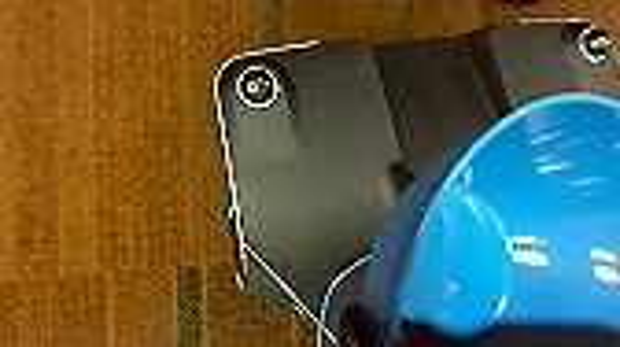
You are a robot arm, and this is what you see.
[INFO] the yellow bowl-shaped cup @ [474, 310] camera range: Not in the image.
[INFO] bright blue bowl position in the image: [518, 230]
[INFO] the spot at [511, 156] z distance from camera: 156 mm.
